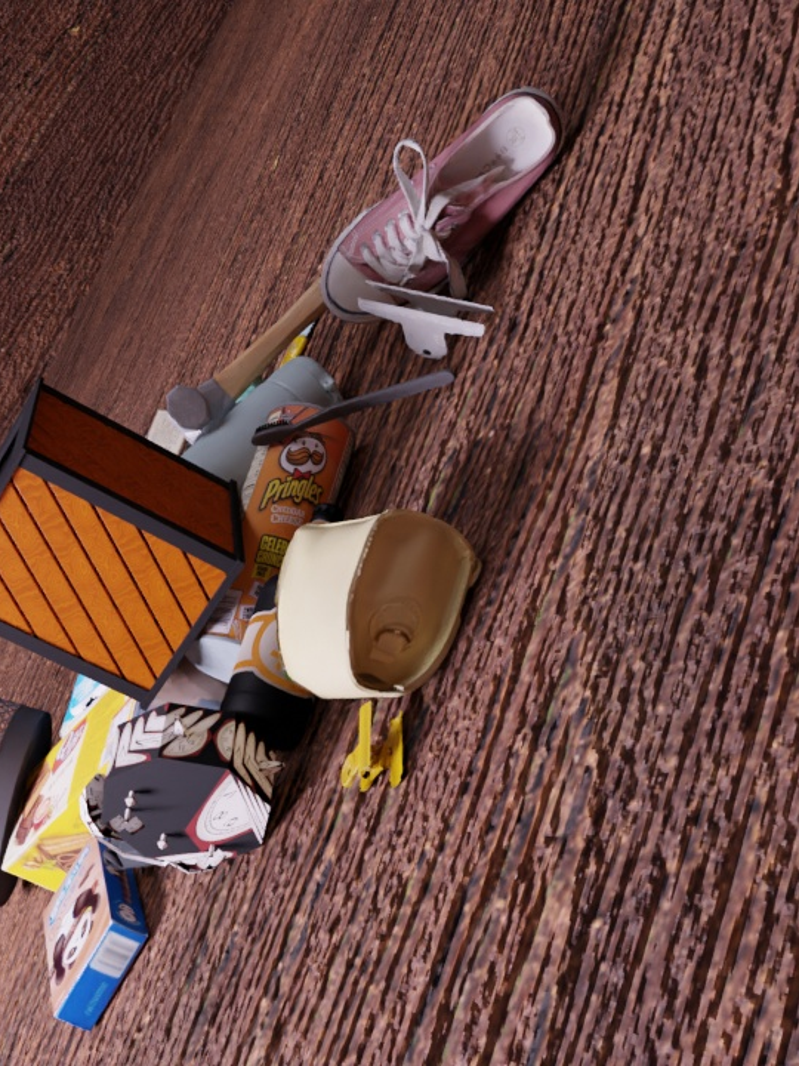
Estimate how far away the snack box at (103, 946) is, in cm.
104.8
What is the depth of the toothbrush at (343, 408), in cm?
101.8
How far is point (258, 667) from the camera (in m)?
0.92
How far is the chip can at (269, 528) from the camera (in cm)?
104.3
